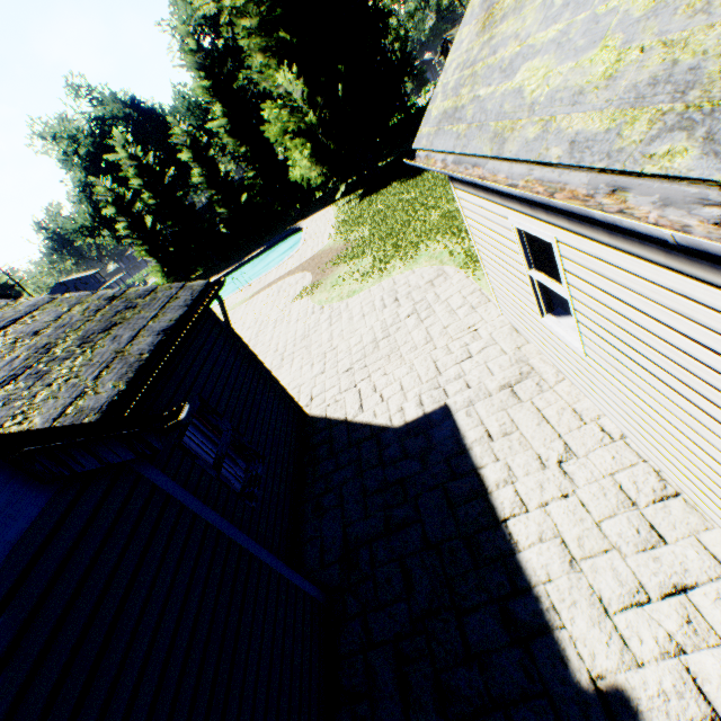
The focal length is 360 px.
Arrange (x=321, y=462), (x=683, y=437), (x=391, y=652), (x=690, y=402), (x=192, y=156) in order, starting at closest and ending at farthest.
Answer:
(x=690, y=402), (x=683, y=437), (x=391, y=652), (x=321, y=462), (x=192, y=156)

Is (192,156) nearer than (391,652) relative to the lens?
No

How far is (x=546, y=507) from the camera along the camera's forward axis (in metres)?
4.17

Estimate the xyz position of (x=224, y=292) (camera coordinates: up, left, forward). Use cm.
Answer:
(623, 1240, 3294)

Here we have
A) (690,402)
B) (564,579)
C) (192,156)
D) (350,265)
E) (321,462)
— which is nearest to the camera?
(690,402)

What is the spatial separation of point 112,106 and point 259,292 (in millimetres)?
46998

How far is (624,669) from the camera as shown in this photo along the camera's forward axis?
2949 millimetres

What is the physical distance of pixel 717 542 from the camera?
10.6 ft

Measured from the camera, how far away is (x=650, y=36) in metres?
1.91

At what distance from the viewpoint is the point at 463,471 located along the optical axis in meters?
5.07

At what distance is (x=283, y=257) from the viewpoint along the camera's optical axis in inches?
1251

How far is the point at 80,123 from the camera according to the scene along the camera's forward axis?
44.5 meters

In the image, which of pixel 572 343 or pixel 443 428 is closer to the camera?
pixel 572 343

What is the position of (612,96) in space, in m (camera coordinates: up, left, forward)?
(1.51, -1.44, 2.05)

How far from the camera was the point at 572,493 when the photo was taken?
4.13m

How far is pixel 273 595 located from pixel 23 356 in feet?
12.4

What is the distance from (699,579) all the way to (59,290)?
103 metres

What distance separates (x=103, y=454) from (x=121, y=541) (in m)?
0.66

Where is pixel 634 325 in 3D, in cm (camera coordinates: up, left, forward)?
(29, -224, 294)

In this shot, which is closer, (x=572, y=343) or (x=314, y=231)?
(x=572, y=343)

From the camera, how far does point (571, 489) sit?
4176 mm

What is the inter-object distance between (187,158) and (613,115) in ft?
132

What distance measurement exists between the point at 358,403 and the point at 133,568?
514 centimetres
